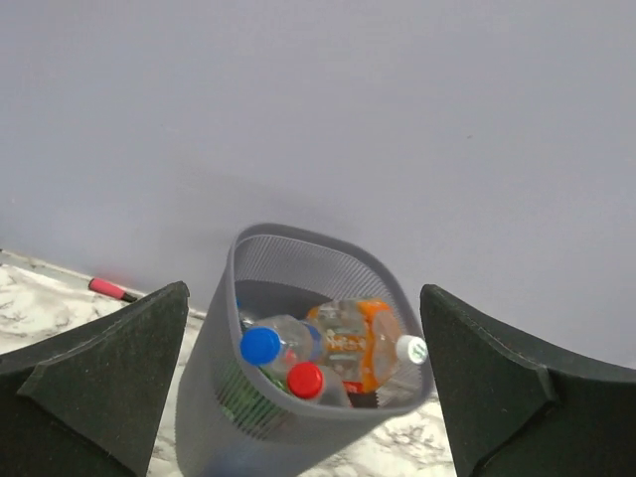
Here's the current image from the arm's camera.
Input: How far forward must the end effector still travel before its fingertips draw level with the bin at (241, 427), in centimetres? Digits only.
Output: 2.7
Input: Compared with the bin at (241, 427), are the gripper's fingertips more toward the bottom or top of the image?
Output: top
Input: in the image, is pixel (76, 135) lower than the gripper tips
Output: no
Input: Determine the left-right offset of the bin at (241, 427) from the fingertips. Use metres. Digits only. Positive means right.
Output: -0.074
